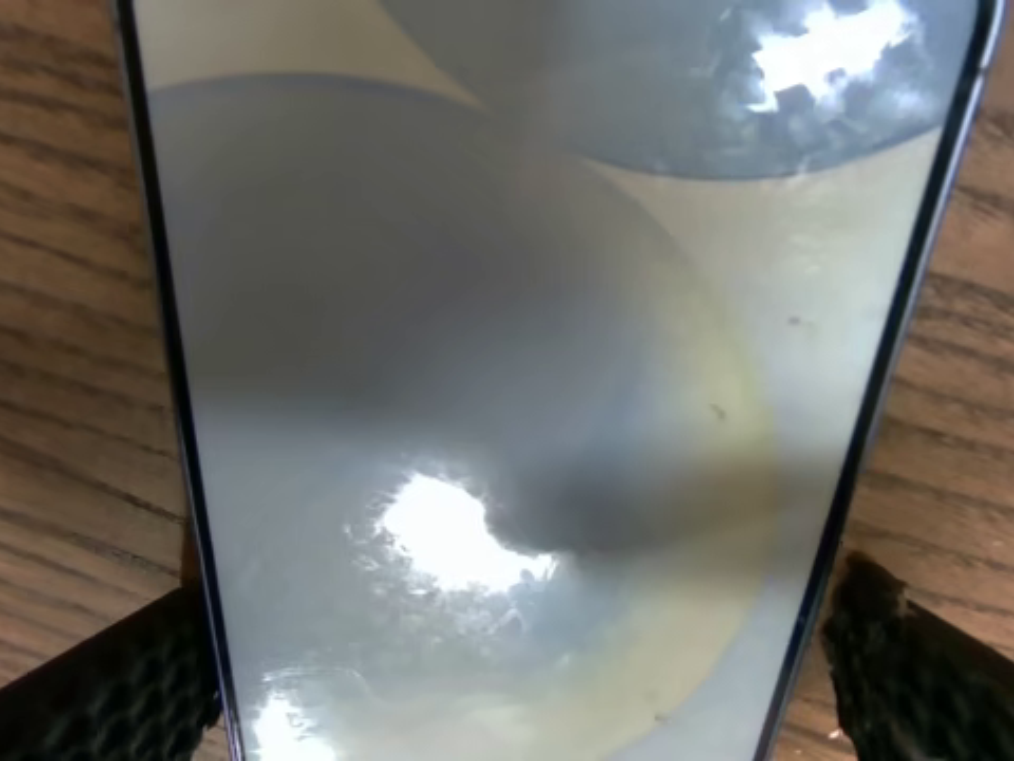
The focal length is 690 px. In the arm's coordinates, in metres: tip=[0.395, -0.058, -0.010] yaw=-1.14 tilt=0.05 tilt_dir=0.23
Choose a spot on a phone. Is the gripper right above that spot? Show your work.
Phone: at (548, 220)
Spot straight below the gripper: (498, 624)
Error right in the image ~ 0.005 m
Error up in the image ~ 0.056 m
Image right, in the arm's axes = (cos(yaw), sin(yaw)) = (cos(-1.14), sin(-1.14)) = (0.418, -0.909)
Image up, in the arm's axes = (-sin(yaw), cos(yaw)) = (0.909, 0.418)
Move = error right * image right + error up * image up = 0.005 * (0.418, -0.909) + 0.056 * (0.909, 0.418) = (0.053, 0.019) m
Goal = tip + move = (0.395, -0.058) + (0.053, 0.019) = (0.448, -0.039) m
Distance to move = sqrt(0.053**2 + 0.019**2) = 0.056 m
Lined up (within 0.02 m)? 0.056 >= 0.02, so no
